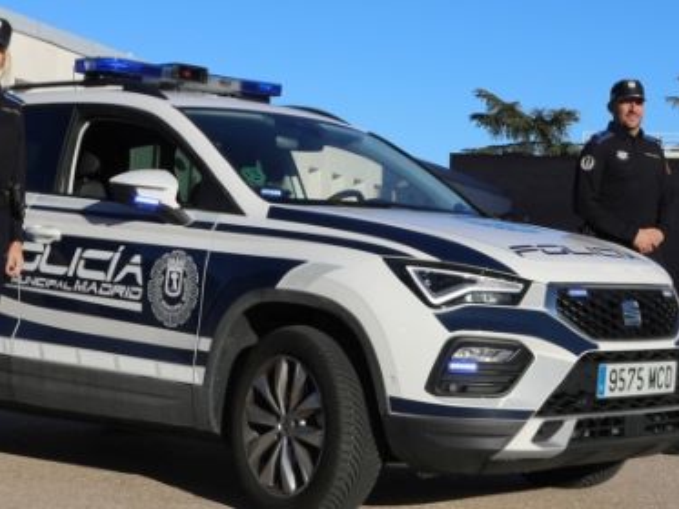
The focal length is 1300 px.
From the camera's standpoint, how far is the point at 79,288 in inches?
206

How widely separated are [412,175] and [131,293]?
154 centimetres

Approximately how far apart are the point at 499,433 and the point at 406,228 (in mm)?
802

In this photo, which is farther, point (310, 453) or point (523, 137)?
point (523, 137)

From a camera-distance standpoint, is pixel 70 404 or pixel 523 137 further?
pixel 523 137

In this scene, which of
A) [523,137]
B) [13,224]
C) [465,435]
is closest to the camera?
[465,435]

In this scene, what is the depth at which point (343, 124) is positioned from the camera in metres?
6.27

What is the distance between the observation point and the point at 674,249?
2011 inches

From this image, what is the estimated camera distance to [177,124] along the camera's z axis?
5.34m

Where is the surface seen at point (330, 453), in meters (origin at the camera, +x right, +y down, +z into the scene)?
(-0.03, 0.68, 4.43)

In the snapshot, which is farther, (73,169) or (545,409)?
(73,169)

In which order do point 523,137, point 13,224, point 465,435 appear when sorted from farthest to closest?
point 523,137 → point 13,224 → point 465,435

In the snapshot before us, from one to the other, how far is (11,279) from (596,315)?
2461mm

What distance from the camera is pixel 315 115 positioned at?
6224mm

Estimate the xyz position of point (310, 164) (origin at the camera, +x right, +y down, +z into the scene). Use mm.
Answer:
(-127, -392, 5651)

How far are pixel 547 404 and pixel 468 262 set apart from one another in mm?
542

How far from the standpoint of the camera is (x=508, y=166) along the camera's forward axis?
5096 centimetres

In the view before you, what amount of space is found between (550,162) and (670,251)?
19.2ft

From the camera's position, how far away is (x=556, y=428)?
14.6ft

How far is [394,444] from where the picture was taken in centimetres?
439

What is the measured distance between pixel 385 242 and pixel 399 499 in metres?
1.31

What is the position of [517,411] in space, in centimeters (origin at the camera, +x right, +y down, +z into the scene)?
(59, 52, 436)

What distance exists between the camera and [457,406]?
4.32m
